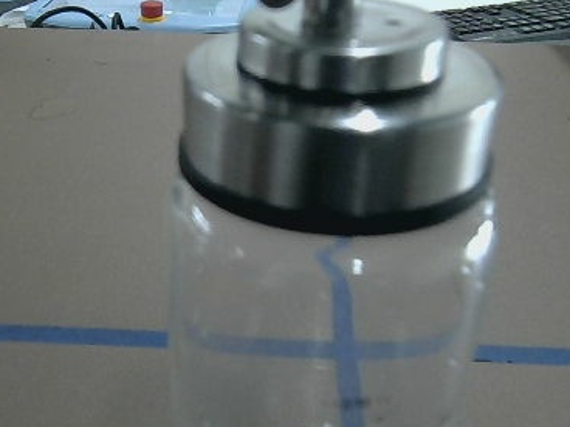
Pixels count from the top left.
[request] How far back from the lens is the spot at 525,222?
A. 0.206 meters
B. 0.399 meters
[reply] B
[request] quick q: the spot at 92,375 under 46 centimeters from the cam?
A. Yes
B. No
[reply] A
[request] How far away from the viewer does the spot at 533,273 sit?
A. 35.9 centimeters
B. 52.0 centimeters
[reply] A
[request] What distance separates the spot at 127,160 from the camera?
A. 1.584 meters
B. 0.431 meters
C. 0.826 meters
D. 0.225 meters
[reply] B
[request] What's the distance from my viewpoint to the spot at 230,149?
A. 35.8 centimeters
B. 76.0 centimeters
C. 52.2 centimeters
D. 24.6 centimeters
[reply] D
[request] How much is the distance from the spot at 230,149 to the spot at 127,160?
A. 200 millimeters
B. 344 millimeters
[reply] A
